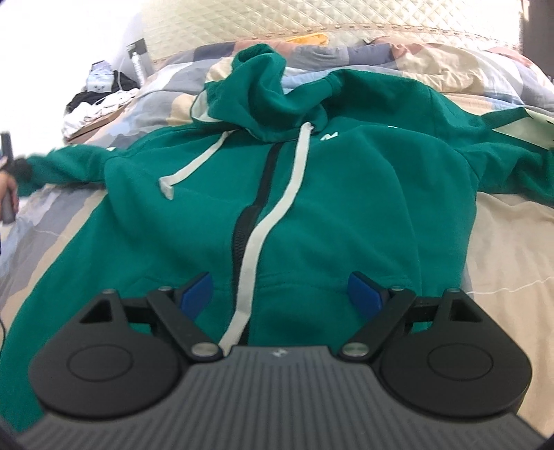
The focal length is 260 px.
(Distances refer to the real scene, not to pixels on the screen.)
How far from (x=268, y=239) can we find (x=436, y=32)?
3.510ft

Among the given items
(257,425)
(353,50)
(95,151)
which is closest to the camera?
(257,425)

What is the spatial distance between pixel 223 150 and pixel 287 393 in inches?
14.57

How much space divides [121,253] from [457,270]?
0.328 meters

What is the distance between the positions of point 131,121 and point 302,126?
0.639 m

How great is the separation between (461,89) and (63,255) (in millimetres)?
835

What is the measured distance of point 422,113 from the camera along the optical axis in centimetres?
30.8

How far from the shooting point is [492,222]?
0.208 meters

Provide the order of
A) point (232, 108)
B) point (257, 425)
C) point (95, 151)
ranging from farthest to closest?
point (95, 151), point (232, 108), point (257, 425)

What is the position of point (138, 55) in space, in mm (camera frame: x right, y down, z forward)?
(-761, -856, 1016)

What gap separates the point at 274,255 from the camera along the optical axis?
0.179 metres

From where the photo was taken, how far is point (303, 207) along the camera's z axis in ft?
0.700

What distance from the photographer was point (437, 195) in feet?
0.686

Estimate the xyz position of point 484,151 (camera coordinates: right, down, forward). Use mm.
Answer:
(234, -75, 223)

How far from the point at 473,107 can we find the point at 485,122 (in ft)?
0.648

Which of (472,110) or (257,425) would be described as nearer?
(257,425)

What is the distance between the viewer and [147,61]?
3.377ft

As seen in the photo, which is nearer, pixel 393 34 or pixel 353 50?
pixel 353 50

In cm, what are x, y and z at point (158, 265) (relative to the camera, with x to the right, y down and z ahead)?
(-11.9, 4.7, 22.6)

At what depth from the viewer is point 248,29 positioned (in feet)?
2.757

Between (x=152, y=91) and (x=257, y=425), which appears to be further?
(x=152, y=91)

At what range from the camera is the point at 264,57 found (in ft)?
1.082

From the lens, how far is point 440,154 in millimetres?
236
